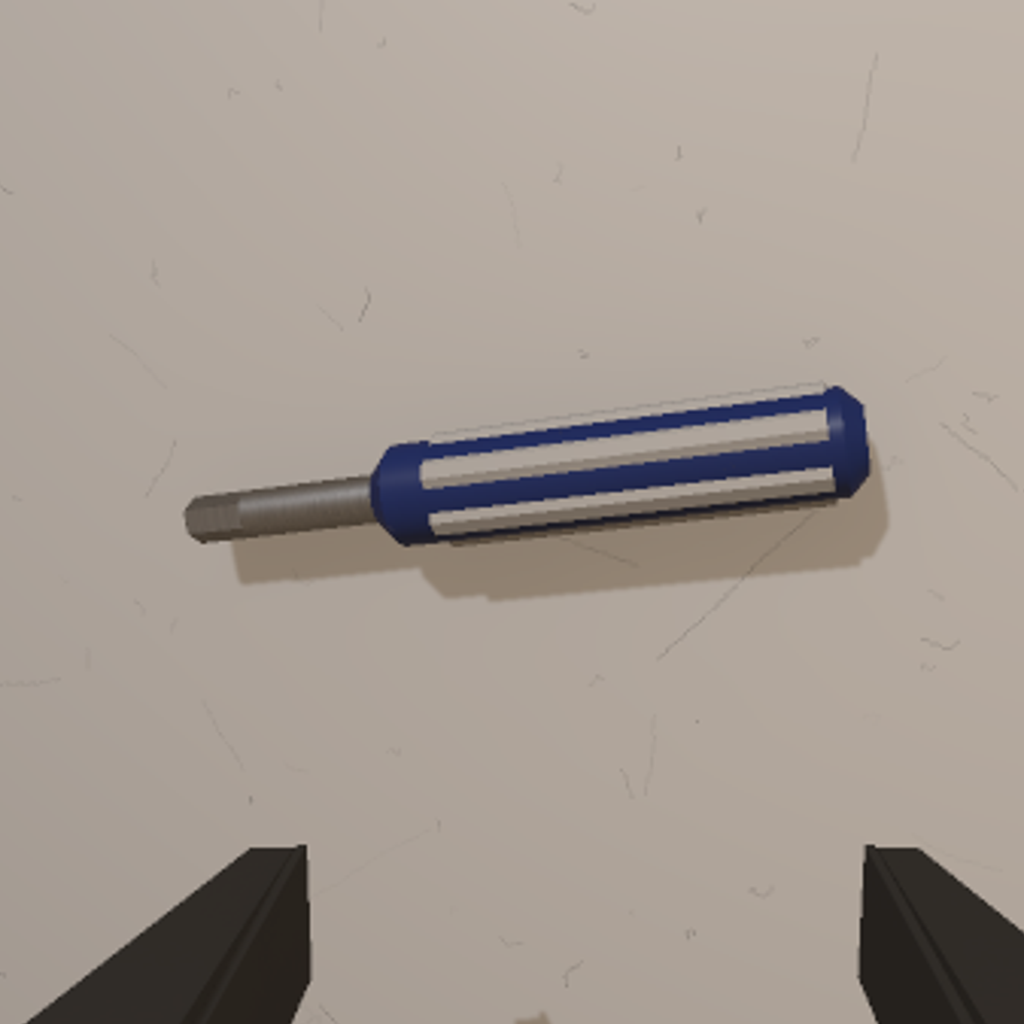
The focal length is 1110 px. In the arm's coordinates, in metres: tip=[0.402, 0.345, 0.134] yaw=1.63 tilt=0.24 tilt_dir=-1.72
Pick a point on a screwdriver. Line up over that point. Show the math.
Screwdriver: pixel (578, 472)
Going straight down, the gripper lands at: (659, 774)
Error right in the image: about -0.009 m
Error up in the image: about 0.049 m
Image right, in the arm's axes = (cos(yaw), sin(yaw)) = (cos(1.63), sin(1.63)) = (-0.059, 0.998)
Image up, in the arm's axes = (-sin(yaw), cos(yaw)) = (-0.998, -0.059)
Move = error right * image right + error up * image up = -0.009 * (-0.059, 0.998) + 0.049 * (-0.998, -0.059) = (-0.048, -0.012) m
New position = tip + move = (0.402, 0.345) + (-0.048, -0.012) = (0.354, 0.333) m
Distance to move = sqrt((-0.048)^2 + (-0.012)^2) = 0.049 m
Already lined up (within 0.02 m)? 0.049 >= 0.02, so no
